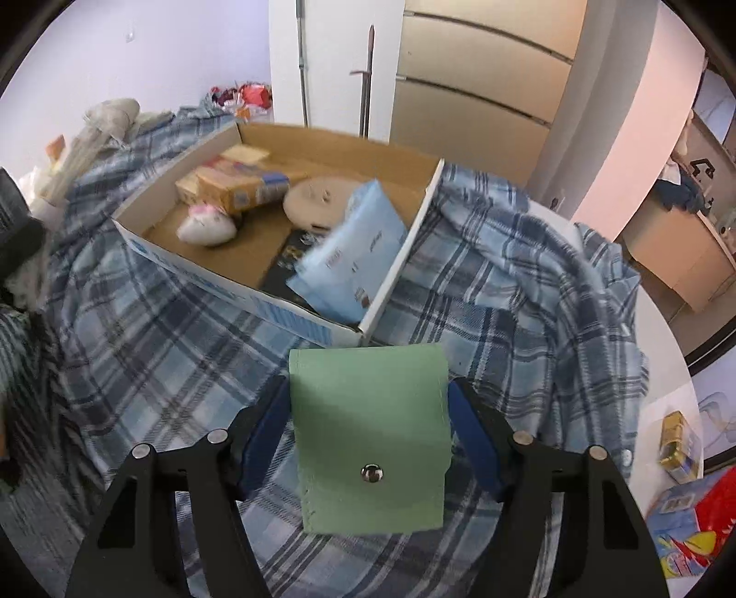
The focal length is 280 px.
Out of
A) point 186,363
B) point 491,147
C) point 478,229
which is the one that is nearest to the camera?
point 186,363

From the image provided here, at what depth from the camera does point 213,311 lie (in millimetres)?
173

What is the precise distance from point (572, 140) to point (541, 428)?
147.0cm

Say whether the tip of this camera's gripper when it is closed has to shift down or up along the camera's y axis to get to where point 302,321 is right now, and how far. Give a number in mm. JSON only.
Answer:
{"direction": "up", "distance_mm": 29}

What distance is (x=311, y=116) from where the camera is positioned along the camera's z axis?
140.0cm

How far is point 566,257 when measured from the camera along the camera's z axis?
0.172 meters

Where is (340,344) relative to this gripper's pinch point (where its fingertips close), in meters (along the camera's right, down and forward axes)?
(-0.015, -0.017, 0.018)

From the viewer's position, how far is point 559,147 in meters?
0.993

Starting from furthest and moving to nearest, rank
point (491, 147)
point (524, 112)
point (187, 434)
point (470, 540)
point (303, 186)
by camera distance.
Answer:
point (491, 147), point (524, 112), point (303, 186), point (187, 434), point (470, 540)

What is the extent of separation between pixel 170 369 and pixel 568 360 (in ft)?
0.846

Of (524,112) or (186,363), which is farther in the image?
(524,112)

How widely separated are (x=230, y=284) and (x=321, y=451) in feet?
0.320

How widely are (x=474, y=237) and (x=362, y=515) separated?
21.6cm

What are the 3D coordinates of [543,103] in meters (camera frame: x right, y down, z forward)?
(0.530, -0.611, 0.554)

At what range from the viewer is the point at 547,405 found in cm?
13.7

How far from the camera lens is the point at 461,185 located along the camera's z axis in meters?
0.280

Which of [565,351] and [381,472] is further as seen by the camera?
[565,351]

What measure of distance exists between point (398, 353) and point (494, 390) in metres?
0.079

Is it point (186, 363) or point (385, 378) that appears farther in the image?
point (186, 363)

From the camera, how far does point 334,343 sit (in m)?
0.149

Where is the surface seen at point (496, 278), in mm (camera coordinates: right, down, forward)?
(100, -23, 204)

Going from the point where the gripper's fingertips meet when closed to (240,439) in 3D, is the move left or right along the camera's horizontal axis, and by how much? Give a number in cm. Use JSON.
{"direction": "left", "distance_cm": 3.9}

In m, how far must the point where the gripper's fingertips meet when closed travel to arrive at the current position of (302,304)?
0.057

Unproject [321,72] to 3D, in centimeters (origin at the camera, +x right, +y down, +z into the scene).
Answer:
(-24.8, -128.4, 114.1)

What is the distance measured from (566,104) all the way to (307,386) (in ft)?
5.000

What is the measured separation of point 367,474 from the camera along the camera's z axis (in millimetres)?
108

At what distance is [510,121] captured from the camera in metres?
0.656
